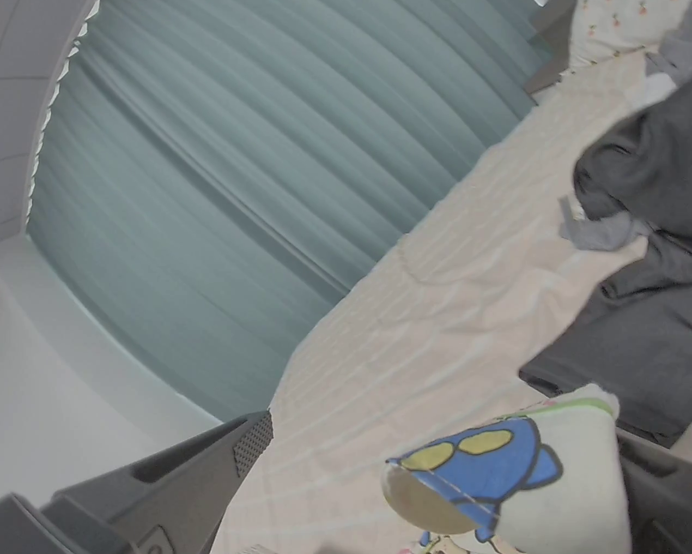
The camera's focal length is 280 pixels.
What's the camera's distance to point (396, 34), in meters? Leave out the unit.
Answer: 0.968
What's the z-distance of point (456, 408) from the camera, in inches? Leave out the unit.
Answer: 10.7
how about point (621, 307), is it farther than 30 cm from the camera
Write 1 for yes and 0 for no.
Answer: 0
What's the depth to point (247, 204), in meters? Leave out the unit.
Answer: 1.375
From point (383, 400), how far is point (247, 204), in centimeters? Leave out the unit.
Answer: 123.5
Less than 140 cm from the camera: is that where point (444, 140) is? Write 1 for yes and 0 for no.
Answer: 1
